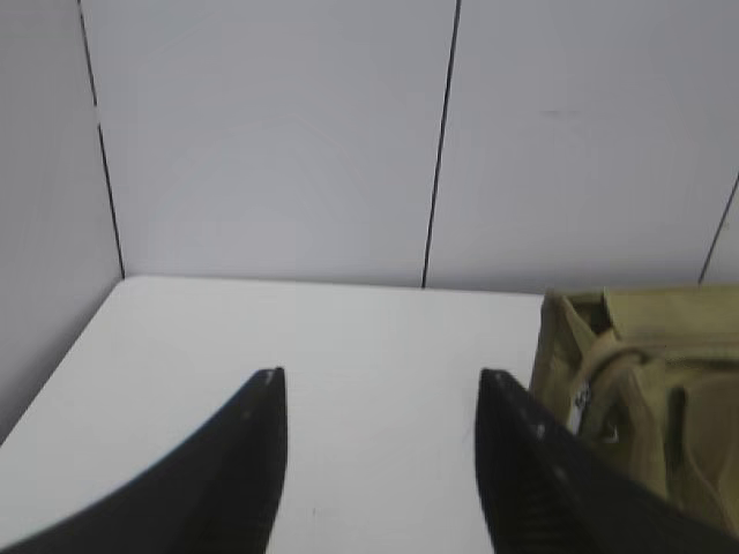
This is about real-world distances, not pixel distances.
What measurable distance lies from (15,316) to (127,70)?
10.79 inches

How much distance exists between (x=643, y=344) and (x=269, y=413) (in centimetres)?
31.1

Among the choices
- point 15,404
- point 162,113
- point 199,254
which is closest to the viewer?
point 15,404

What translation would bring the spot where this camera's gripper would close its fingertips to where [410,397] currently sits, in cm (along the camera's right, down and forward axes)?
(3.8, 10.5, 43.4)

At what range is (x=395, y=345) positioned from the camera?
624mm

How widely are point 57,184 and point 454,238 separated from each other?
1.484ft

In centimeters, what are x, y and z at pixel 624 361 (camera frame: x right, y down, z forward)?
(15.0, 6.1, 33.7)

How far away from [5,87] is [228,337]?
1.017ft

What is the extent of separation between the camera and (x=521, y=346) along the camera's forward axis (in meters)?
0.638

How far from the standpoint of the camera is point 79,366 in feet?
1.856

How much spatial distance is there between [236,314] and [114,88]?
0.914 ft

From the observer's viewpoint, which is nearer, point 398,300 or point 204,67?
point 204,67

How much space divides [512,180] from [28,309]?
21.34 inches

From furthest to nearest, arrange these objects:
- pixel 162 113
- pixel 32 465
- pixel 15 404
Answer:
1. pixel 162 113
2. pixel 15 404
3. pixel 32 465

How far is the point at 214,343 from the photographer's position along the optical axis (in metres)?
0.609

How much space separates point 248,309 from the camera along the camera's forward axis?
0.668 m

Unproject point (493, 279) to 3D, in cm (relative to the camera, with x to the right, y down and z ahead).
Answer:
(16.6, 2.9, 76.2)

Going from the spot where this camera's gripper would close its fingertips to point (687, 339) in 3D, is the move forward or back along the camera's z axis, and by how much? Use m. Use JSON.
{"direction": "forward", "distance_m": 0.233}

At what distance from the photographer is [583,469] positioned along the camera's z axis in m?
0.080

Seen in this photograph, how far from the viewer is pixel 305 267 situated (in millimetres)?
734

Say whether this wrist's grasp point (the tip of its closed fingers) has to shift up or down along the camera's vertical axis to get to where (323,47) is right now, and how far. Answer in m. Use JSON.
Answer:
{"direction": "up", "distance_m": 0.255}

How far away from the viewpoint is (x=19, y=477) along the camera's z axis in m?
0.449

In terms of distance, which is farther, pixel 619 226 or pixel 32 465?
pixel 619 226

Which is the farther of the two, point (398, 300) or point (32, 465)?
point (398, 300)

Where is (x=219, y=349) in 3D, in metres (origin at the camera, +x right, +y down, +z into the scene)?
(-0.158, 0.096, 0.602)

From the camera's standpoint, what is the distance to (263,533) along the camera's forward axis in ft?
0.335

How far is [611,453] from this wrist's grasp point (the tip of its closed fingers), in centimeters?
29.7
